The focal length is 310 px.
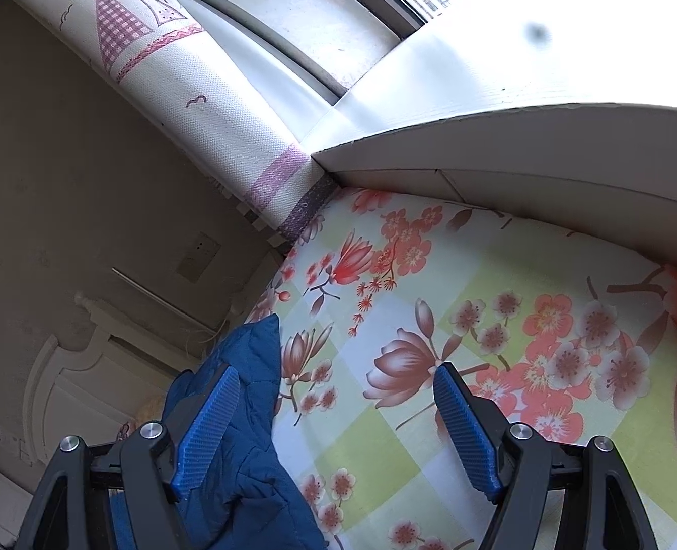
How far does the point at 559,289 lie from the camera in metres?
0.116

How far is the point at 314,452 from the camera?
175 mm

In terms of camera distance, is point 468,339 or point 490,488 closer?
point 490,488

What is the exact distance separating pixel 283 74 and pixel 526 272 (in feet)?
1.778

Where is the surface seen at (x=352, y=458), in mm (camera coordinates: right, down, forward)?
(8, 101, 151)

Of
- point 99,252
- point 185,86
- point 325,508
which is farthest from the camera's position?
point 99,252

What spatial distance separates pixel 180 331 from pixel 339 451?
42.77 inches

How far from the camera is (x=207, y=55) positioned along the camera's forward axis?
271 millimetres

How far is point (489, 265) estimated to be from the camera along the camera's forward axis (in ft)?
0.520

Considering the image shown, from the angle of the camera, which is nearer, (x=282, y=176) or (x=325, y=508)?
(x=325, y=508)

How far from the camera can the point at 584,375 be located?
0.087 meters

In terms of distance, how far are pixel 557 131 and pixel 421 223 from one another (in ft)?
0.475

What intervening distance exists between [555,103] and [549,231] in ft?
0.258

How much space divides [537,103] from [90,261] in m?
1.254

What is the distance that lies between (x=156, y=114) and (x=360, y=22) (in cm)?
51.6

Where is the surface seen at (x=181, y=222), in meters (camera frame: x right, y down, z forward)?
(-0.540, -0.188, 0.969)

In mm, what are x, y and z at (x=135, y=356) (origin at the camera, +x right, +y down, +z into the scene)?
(-793, 307, 996)

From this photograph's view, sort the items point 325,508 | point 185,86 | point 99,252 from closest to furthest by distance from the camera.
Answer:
point 325,508 < point 185,86 < point 99,252

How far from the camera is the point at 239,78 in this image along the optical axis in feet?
1.002

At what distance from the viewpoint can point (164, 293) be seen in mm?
1005

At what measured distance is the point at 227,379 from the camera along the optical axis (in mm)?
104

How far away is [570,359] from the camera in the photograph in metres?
0.096

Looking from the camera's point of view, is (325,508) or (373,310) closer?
(325,508)
